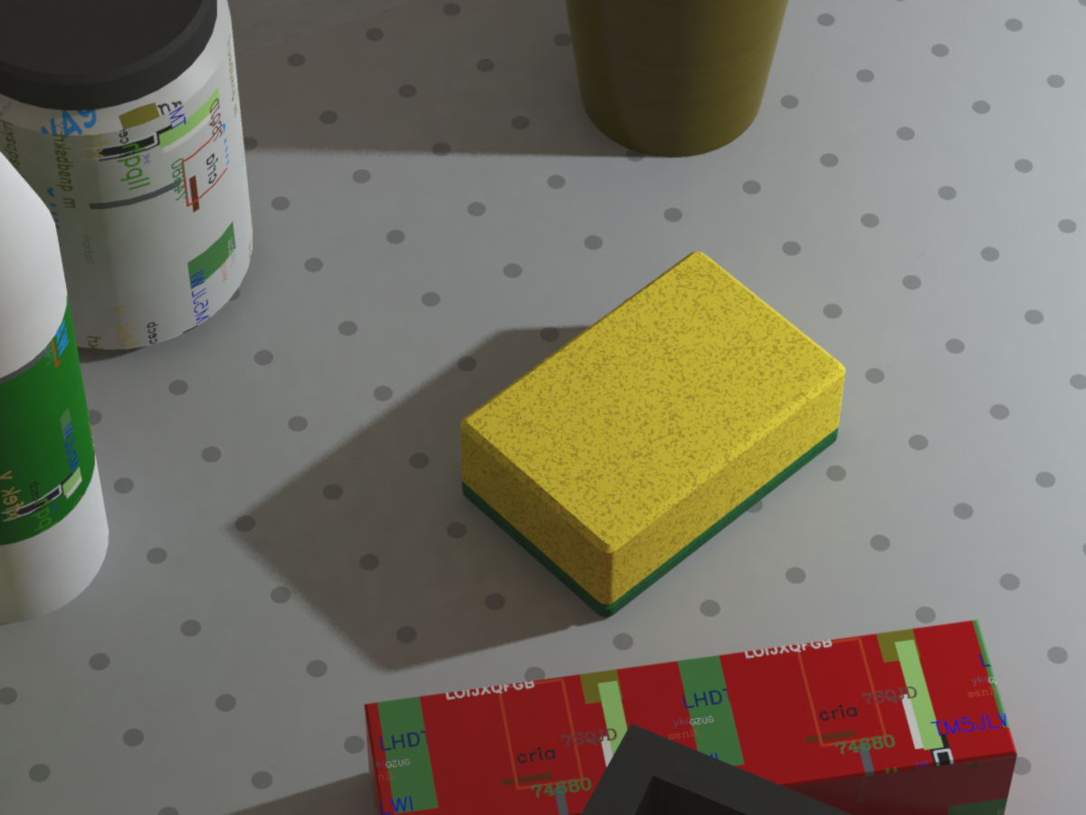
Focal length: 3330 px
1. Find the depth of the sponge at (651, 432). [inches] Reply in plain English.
Along the camera's viewing axis, the sponge at (651, 432) is 39.2 inches out.
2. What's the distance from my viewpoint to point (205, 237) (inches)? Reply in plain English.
The distance from the camera to point (205, 237) comes out to 40.7 inches.
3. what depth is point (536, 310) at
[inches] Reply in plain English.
Point (536, 310) is at a depth of 42.2 inches.
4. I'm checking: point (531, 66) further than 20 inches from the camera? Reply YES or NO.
YES
